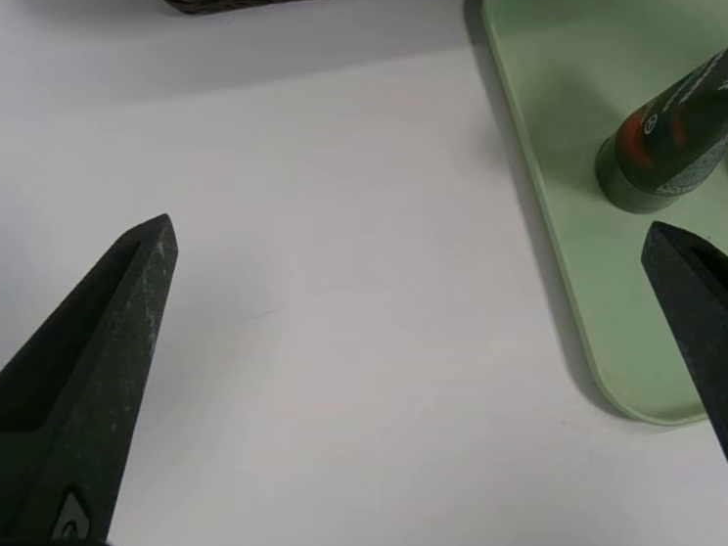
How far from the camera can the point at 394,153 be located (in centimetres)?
33.5

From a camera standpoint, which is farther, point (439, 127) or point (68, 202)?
point (439, 127)

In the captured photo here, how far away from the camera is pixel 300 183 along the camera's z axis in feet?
1.07

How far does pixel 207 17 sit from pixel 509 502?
29.9 centimetres

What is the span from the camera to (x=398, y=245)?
0.32 metres

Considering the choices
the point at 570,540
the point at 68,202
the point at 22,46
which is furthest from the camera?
the point at 22,46

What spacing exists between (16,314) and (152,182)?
0.298ft

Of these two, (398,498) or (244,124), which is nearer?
(398,498)

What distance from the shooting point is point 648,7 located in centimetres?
36.8

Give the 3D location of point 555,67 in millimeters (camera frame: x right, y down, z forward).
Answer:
(108, -116, 352)

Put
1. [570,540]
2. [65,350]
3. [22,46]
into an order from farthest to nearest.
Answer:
[22,46], [570,540], [65,350]

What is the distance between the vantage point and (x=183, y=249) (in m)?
0.31

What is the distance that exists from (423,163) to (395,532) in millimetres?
182

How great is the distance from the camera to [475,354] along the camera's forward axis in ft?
1.01

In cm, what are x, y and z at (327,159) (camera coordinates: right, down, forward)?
(-1.9, -6.0, 33.2)

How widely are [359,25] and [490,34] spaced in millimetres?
74

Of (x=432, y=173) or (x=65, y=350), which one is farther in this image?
(x=432, y=173)

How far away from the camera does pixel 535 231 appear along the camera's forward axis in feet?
1.08

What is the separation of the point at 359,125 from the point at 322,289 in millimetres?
92

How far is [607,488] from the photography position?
0.972ft

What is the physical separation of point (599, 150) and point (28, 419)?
32.5 centimetres

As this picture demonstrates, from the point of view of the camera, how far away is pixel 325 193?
32.6 cm

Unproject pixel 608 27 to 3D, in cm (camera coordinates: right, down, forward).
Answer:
(14.1, -14.2, 36.2)
